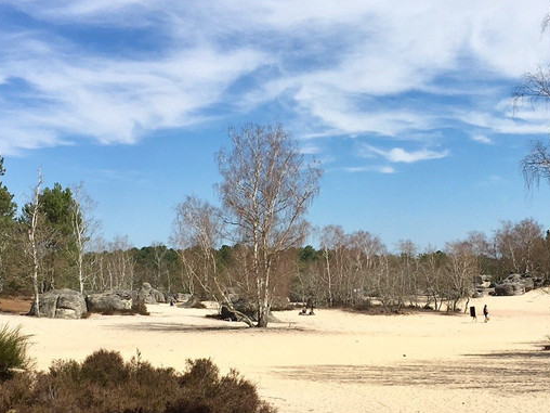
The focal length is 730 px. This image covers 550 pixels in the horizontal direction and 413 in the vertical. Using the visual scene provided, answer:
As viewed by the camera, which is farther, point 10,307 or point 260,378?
point 10,307

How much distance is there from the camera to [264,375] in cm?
1800

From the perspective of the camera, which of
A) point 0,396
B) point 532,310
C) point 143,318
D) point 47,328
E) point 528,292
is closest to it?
point 0,396

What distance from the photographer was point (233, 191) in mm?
34844

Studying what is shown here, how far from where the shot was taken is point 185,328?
37.5 meters

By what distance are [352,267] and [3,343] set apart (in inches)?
2288

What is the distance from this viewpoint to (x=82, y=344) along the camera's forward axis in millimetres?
27868

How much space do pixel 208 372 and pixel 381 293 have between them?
1980 inches

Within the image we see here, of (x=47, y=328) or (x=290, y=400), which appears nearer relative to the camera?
(x=290, y=400)

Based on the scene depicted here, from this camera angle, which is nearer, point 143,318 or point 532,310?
point 143,318

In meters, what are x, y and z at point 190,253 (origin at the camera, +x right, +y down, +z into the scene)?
(-5.53, 3.13, 48.47)

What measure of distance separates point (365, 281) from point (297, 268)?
6.70 meters

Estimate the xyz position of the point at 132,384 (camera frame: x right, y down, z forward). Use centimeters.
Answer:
(-228, 288, 1182)

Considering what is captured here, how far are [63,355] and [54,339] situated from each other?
7609mm

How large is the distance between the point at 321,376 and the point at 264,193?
17.4 meters

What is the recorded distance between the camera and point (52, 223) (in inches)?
2513

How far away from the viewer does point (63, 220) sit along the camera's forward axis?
64.1 metres

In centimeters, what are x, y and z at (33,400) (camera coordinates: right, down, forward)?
(-354, 286, 1087)

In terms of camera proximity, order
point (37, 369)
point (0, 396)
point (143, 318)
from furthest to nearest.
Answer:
point (143, 318) > point (37, 369) > point (0, 396)

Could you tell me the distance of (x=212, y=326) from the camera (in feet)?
129

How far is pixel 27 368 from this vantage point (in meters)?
13.7

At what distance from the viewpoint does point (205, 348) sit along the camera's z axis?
86.8 ft

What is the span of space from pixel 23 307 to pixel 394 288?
31.0 m
